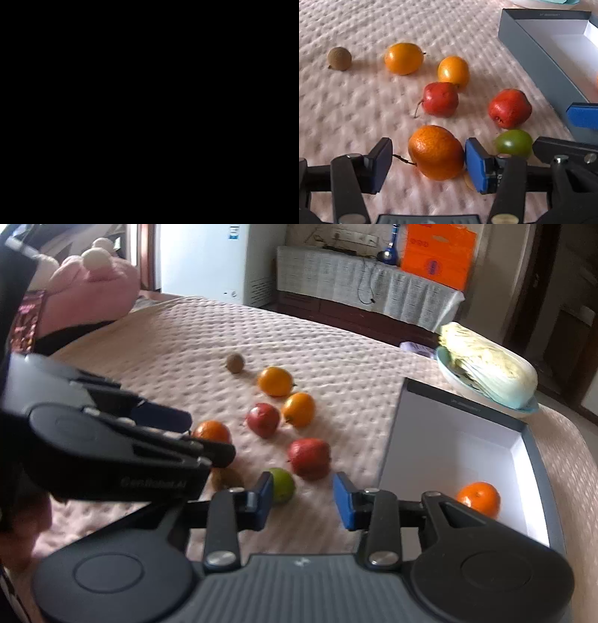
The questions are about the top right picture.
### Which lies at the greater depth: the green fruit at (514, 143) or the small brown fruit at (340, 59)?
small brown fruit

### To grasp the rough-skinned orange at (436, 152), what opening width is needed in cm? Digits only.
3.9

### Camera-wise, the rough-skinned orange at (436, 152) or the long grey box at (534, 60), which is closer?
rough-skinned orange

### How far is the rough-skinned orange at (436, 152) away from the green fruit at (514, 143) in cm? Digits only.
6.7

